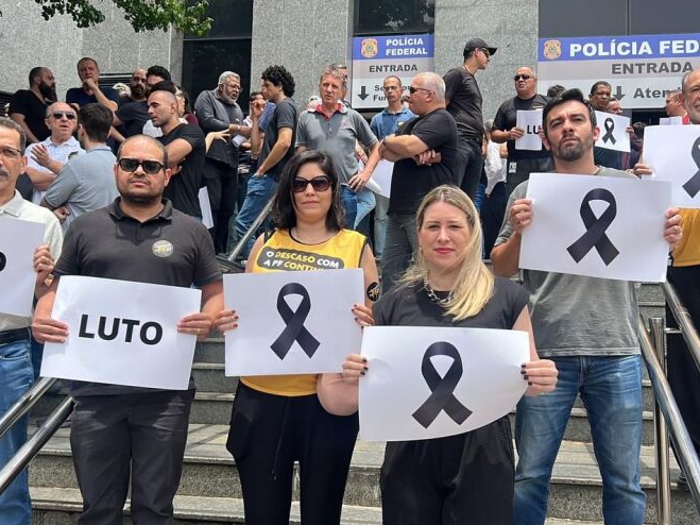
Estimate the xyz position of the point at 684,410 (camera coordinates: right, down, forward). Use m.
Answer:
(1.78, 0.79, 4.45)

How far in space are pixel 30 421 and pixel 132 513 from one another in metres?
2.47

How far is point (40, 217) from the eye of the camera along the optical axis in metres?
3.99

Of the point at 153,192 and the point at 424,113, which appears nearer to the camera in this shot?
the point at 153,192

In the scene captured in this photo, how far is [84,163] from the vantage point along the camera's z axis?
5281 mm

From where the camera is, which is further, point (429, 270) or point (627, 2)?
point (627, 2)

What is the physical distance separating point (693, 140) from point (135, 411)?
2.85m

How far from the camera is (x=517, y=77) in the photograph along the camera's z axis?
7938mm

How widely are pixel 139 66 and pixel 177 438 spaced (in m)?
13.9

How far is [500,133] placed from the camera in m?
7.79

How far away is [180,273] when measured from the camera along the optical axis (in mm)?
3555

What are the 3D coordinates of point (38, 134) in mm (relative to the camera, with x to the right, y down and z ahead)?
(-3277, -1348, 8781)

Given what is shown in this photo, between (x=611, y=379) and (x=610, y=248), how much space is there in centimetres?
55

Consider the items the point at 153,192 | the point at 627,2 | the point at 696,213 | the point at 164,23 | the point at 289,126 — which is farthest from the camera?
the point at 627,2

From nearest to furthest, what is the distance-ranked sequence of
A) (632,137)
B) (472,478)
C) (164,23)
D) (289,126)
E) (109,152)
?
(472,478), (109,152), (289,126), (632,137), (164,23)

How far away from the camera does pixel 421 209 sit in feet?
10.4

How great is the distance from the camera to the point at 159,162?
3609 mm

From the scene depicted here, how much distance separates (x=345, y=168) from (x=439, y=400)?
14.5 feet

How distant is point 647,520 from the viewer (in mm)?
4199

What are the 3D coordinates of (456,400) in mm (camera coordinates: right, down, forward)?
(373, 483, 2933)

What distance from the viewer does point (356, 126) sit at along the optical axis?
7203 millimetres

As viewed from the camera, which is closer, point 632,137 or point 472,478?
point 472,478

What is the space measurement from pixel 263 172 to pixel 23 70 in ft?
44.4
